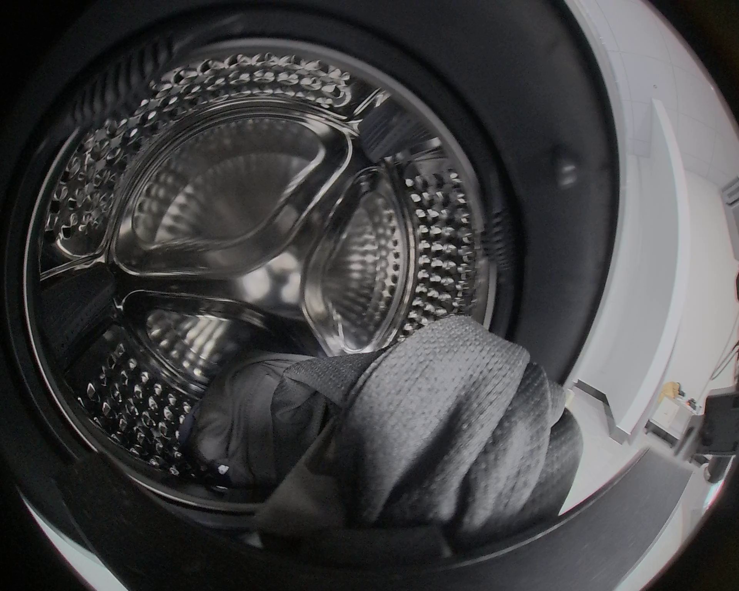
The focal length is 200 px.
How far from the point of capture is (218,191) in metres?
0.197

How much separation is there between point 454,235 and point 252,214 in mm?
278

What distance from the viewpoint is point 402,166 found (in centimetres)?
27.0

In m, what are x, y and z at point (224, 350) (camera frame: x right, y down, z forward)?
(-0.221, 0.085, 0.263)

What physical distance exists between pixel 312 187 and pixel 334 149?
0.072m

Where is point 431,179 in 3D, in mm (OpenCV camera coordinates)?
(90, -163, 250)

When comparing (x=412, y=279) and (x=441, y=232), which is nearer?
(x=441, y=232)

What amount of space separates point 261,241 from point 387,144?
207mm

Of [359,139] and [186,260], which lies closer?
[186,260]

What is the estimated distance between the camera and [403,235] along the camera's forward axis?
368 millimetres

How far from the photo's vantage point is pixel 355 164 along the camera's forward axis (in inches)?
10.72

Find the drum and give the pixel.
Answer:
(230, 192)

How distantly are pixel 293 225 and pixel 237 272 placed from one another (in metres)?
0.094

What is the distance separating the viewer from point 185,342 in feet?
0.785

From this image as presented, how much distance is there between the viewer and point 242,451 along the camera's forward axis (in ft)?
0.439

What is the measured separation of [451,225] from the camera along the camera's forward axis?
0.900 feet

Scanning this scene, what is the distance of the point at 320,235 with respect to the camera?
0.871 feet

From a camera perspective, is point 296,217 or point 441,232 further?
point 441,232
